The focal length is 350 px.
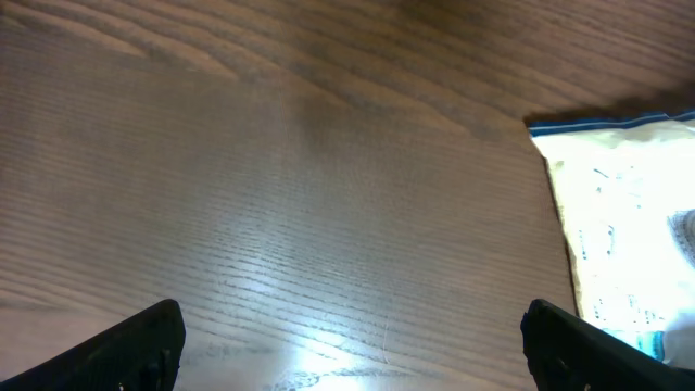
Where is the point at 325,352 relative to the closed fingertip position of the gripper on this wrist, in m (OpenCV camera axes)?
(-0.018, 0.082, 0.165)

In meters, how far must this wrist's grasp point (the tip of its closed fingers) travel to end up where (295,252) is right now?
0.159

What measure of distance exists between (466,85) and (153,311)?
22.5 centimetres

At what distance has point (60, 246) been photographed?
9.51 inches

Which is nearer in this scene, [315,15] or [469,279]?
[315,15]

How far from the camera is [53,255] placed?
0.242m

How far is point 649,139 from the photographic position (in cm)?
24.8

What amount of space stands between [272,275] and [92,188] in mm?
135

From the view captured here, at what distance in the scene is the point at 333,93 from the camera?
23.6cm

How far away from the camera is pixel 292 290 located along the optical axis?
25.3 centimetres

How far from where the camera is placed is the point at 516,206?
0.825 ft

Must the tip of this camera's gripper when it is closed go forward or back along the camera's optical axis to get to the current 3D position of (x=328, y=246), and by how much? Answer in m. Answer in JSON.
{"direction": "forward", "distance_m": 0.154}

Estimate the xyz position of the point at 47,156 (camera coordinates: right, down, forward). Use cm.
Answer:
(-20.3, -2.7, 23.4)

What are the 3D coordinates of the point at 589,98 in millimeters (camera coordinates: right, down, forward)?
(166, -69, 243)

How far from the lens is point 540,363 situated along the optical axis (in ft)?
0.284

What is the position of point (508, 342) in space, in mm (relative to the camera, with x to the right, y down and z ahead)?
(120, 111, 265)

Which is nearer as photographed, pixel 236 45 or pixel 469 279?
pixel 236 45

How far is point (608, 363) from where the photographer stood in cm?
6.4

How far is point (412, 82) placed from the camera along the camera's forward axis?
0.778ft

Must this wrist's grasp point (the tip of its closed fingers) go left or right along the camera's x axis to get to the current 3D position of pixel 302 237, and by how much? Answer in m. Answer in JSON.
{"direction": "left", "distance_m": 0.033}

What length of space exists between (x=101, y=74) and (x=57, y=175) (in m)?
0.075

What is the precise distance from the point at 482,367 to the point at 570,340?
22.3cm

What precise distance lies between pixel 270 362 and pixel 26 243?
7.42 inches

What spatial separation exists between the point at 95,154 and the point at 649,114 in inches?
15.15
